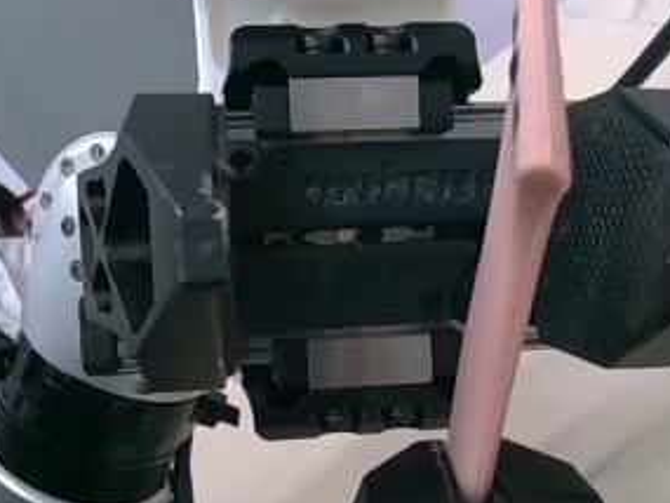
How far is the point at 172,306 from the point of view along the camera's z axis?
98mm

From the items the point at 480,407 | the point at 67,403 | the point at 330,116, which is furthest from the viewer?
the point at 67,403

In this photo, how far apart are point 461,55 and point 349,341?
0.047 metres

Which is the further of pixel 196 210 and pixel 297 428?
pixel 297 428

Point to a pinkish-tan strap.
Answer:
[504, 212]

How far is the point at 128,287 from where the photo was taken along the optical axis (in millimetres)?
125

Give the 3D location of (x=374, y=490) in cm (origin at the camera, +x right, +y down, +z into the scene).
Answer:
(0.3, 2.0, 7.8)

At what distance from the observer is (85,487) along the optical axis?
27.2 cm

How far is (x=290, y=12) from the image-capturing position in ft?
0.513

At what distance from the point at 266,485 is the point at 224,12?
12.17 inches

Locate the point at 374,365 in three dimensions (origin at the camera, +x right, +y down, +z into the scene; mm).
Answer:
(6, 17, 140)

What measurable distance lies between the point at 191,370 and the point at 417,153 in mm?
47

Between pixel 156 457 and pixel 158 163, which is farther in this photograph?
pixel 156 457

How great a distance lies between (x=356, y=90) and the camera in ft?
0.459

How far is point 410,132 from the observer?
14.2cm

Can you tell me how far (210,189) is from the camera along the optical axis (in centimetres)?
10.3

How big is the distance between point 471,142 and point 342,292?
0.030 metres

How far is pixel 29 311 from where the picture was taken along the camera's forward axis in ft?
0.844
